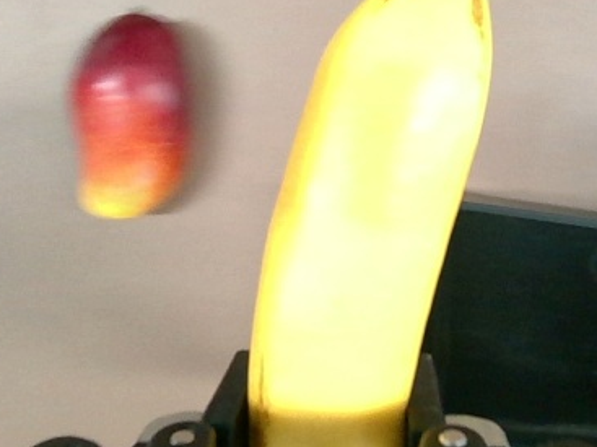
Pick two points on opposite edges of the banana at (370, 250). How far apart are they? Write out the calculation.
Physical span ≈ 3.6 cm
Endpoints: (269, 229), (441, 266)
Span in pixels = √((441 − 269)² + (266 − 229)²) = 176 px
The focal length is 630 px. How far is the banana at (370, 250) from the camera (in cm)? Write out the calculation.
Depth = focal length × physical span / span in pixels = 630 × 3.6 / 176 = 12.9 cm
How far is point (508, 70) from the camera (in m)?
0.40
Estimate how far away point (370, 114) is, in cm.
11.8
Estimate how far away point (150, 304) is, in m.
0.42
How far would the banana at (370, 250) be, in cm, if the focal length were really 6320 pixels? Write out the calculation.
Depth = focal length × physical span / span in pixels = 6320 × 3.6 / 176 = 129.3 cm
